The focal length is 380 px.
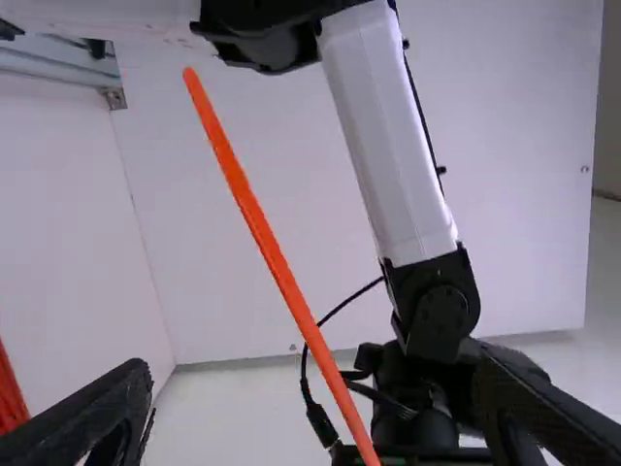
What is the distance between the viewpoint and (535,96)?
74.5cm

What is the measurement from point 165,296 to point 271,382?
318 millimetres

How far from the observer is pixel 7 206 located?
0.52m

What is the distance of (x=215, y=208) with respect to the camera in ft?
2.73

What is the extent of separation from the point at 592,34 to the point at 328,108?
51.5 centimetres

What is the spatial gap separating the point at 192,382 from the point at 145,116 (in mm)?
613

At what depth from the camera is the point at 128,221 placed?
808 millimetres

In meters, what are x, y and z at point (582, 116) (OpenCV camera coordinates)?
(0.543, -0.241, 0.754)

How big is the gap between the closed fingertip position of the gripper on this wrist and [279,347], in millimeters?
864

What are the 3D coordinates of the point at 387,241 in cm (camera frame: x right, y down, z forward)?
(5.4, 0.3, 27.0)

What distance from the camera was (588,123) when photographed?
758 mm

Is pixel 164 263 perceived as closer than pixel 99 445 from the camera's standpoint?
No

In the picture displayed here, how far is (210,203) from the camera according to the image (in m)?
0.83

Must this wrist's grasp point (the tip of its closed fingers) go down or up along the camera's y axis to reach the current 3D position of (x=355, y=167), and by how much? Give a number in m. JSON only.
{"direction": "up", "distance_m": 0.085}

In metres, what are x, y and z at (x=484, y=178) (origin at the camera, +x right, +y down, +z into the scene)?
(0.360, -0.124, 0.790)

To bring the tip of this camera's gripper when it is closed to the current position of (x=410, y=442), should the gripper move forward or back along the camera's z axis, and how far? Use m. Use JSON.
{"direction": "forward", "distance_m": 0.131}

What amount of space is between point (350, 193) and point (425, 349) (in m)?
0.57

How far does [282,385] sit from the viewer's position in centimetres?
86.1

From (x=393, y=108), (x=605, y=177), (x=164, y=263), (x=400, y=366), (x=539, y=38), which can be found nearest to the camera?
(x=393, y=108)

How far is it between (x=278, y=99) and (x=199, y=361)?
648 mm

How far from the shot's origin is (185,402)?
2.775 ft

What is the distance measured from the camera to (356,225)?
830 mm

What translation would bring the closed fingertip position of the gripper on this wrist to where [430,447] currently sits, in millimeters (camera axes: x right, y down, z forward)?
(68, 87, 124)

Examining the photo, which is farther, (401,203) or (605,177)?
(605,177)

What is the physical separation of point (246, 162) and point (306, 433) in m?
0.55

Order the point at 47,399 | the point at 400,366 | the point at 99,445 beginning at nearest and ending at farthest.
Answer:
the point at 99,445, the point at 400,366, the point at 47,399

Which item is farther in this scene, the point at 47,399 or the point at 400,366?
the point at 47,399
